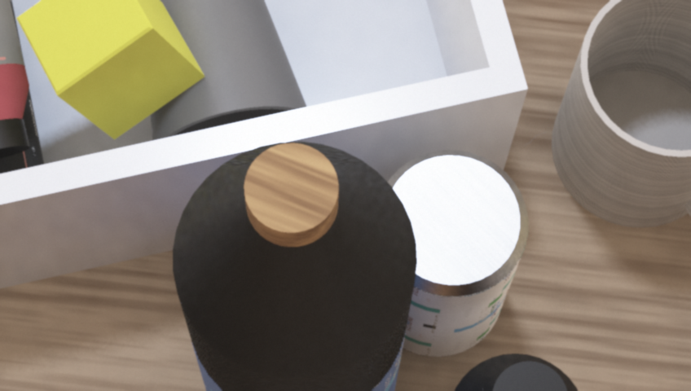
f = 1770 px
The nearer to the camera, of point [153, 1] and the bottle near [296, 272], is the bottle near [296, 272].
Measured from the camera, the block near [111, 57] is 30.6 inches away.
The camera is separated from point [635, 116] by 35.4 inches.
